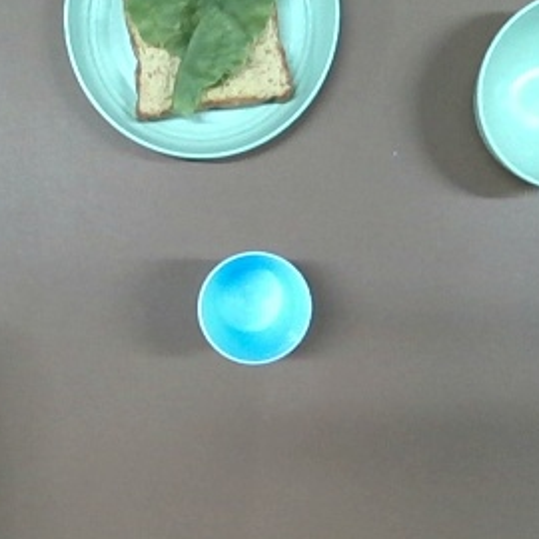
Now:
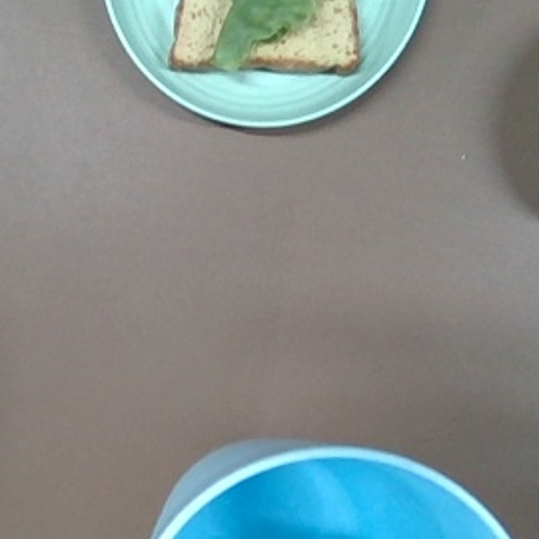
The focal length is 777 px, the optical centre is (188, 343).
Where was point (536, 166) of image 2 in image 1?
[457, 150]
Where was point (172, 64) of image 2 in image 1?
[139, 117]
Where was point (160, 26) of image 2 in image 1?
[124, 88]
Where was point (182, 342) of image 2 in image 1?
[185, 346]
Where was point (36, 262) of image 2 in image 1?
[52, 299]
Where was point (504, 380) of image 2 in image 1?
[463, 334]
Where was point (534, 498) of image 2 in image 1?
[507, 431]
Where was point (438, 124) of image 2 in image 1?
[368, 129]
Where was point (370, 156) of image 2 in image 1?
[316, 165]
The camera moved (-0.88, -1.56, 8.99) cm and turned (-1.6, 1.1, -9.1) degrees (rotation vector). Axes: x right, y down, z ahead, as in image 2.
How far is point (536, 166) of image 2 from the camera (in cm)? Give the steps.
Match in image 1: (457, 150)
Lens distortion: small
Without the rotation = (457, 150) rotated by (1.6, -1.1, 9.1) degrees = (471, 172)
Parallax in x = 471 - 536 = -65 px
Pixels from centre = 471 - 188 = 283 px
Depth = (focal length * move right - pixels from centre * move ahead) / parallax = (777 * (-0.88) - 283 * 8.99) / (-65) = (-683.76 - 2544.17) / (-65) = -3227.93 / (-65) = 49.7 cm
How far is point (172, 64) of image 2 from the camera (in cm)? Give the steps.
Match in image 1: (139, 117)
Lens distortion: small
Without the rotation = (139, 117) rotated by (1.6, -1.1, 9.1) degrees = (162, 87)
Parallax in y = 87 - 64 = 23 px
Pixels from centre = 87 - 343 = -256 px
Depth = (focal length * move down - pixels from centre * move ahead) / parallax = (777 * (-1.56) - (-256) * 8.99) / 23 = (-1212.12 - (-2301.44)) / 23 = 1089.32 / 23 = 47.4 cm
